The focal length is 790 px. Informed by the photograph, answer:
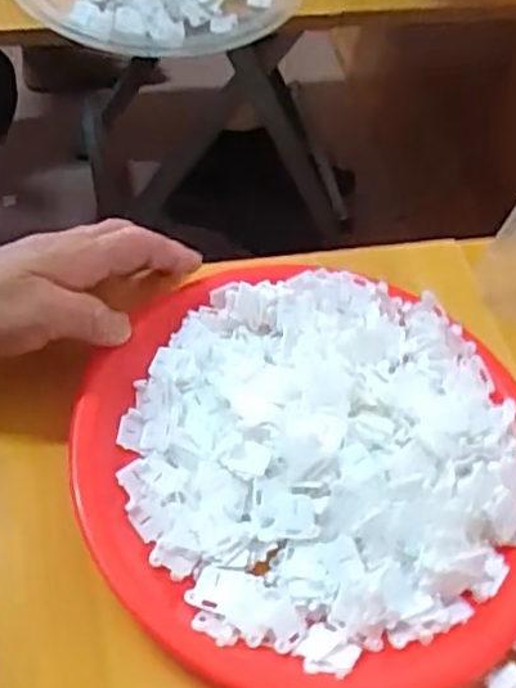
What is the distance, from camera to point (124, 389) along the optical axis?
0.400 meters

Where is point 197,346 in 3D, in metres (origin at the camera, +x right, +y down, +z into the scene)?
(-0.032, 0.002, 0.419)

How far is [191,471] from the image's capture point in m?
0.378

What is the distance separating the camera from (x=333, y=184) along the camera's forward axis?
48.76 inches

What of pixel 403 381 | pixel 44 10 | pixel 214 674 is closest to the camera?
pixel 214 674

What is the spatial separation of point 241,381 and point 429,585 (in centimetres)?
13.2

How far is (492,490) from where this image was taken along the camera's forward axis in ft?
1.241

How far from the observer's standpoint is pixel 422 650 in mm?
350

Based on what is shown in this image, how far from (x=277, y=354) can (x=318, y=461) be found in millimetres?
73

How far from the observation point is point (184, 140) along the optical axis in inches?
48.47

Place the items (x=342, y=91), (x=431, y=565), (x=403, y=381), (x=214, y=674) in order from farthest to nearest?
(x=342, y=91) > (x=403, y=381) > (x=431, y=565) > (x=214, y=674)

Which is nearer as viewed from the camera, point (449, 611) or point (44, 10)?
point (449, 611)

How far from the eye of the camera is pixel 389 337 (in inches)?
16.94

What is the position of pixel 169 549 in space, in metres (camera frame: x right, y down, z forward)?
(-0.041, 0.095, 0.359)

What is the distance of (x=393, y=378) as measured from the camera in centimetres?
40.8

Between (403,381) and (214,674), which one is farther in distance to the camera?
(403,381)

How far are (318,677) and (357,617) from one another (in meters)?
0.033

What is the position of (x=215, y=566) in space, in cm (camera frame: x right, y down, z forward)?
(-1.9, 10.2, 35.7)

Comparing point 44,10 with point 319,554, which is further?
point 44,10

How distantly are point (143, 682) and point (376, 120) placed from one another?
1.381m

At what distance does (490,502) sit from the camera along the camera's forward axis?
0.374 m

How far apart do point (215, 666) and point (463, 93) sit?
4.395 ft

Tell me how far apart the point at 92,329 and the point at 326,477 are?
132 millimetres
